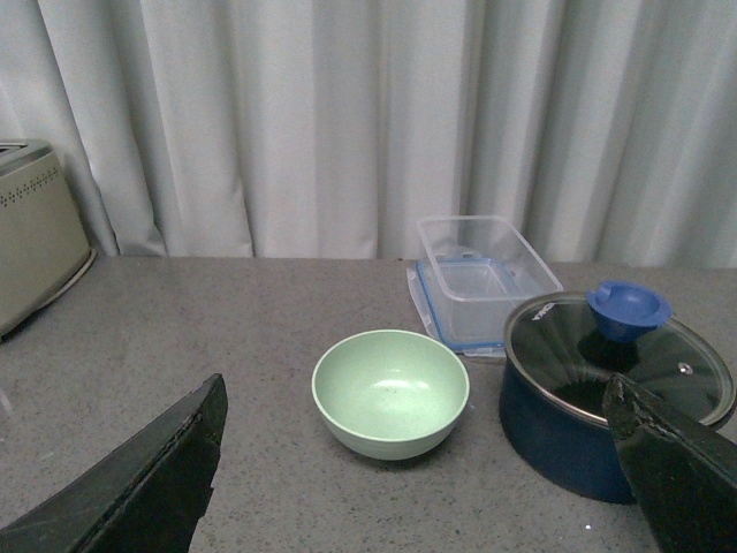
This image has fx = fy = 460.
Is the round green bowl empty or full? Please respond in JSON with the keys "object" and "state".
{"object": "green bowl", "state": "empty"}
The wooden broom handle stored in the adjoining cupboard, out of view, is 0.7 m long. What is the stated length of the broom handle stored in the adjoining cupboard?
The broom handle is stated to be 0.7 m long.
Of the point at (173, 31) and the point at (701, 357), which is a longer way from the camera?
the point at (173, 31)
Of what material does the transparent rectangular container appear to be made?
The transparent container appears to be made of plastic.
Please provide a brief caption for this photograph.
Green bowl, dark blue pot and clear container on a grey surface
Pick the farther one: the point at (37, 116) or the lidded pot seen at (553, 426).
the point at (37, 116)
